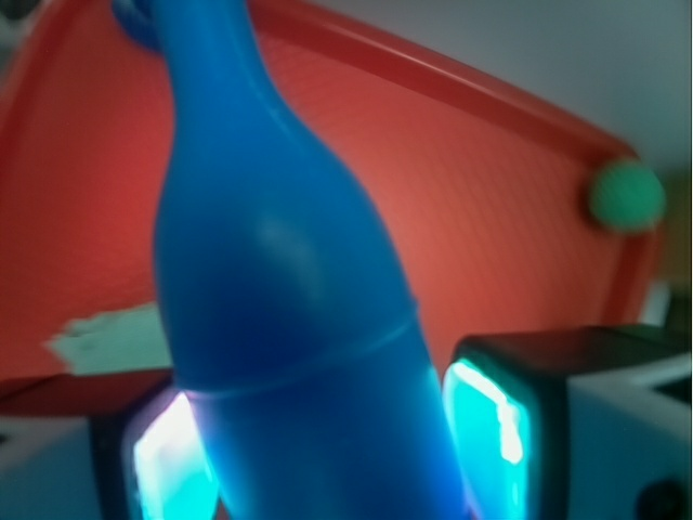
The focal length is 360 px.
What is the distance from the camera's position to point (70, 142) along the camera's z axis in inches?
7.95

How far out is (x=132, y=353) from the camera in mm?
203

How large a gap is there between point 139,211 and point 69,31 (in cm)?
12.5

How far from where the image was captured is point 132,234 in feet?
0.672

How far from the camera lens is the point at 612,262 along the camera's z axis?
0.227m

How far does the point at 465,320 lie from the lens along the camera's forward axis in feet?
0.713

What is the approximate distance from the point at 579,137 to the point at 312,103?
0.173m

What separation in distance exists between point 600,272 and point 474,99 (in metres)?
0.141

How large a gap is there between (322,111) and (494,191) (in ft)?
0.387

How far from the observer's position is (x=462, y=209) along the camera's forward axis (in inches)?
8.65

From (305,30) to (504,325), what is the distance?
0.215m

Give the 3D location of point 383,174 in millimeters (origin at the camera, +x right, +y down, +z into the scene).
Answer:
(33, -55, 216)

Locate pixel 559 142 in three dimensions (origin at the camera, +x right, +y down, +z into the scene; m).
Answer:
(0.150, -0.080, 0.223)

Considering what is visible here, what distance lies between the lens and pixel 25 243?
0.200m

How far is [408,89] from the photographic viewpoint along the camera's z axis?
21.9 cm

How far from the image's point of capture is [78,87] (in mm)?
202

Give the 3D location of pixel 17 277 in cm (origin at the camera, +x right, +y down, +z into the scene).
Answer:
(-18.7, 0.8, 19.9)

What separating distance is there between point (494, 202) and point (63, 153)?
0.264 metres
